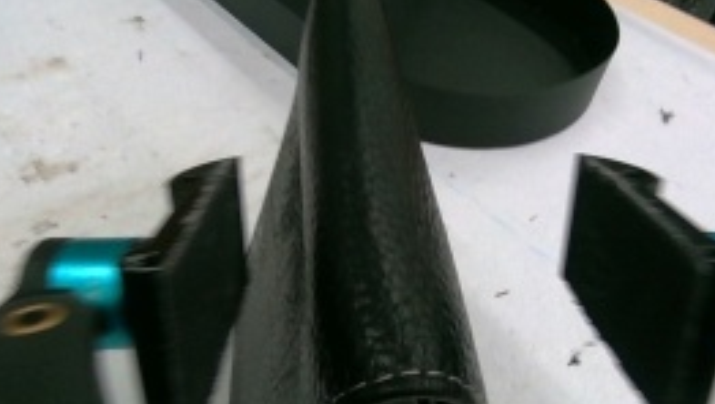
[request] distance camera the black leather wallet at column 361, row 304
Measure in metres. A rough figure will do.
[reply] 0.10m
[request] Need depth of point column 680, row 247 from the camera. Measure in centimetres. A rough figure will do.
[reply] 8cm
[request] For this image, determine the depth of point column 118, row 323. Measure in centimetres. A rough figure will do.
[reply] 8cm
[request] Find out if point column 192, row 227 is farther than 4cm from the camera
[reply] Yes
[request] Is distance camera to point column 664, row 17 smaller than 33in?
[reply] Yes
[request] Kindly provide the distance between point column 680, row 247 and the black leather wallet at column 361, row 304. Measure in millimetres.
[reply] 48mm
